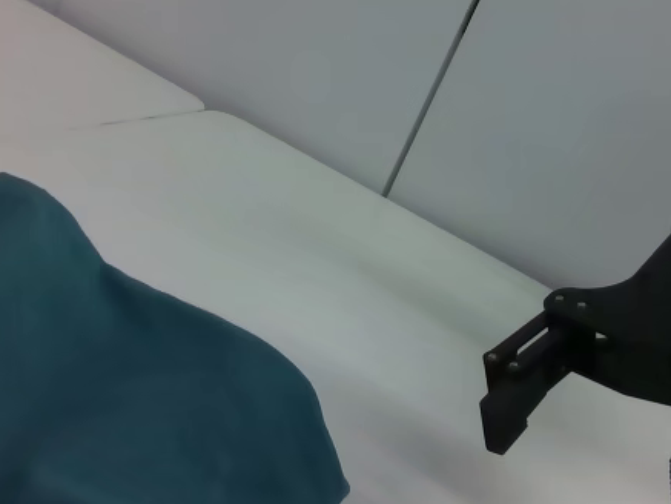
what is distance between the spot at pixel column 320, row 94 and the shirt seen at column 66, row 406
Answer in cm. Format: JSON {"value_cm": 53.3}
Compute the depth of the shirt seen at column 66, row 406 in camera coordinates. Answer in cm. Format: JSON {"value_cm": 39.3}
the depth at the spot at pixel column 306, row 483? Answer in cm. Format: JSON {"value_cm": 41.1}
